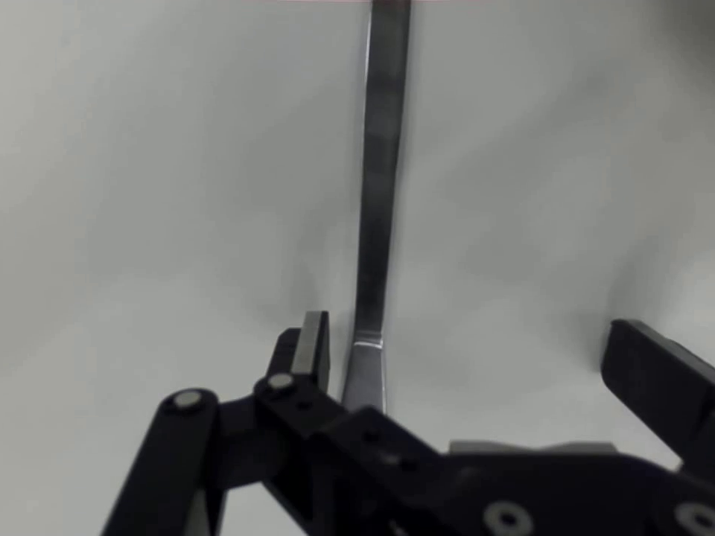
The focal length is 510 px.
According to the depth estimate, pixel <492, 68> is fourteen centimetres from the camera.
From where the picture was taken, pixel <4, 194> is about sixteen centimetres away.
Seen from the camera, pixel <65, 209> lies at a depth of sixteen centimetres.
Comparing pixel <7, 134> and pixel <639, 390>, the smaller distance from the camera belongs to pixel <639, 390>.
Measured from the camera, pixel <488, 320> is fifteen centimetres away.
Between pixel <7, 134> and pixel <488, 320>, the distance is sixteen centimetres.
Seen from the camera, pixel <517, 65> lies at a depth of fourteen centimetres.
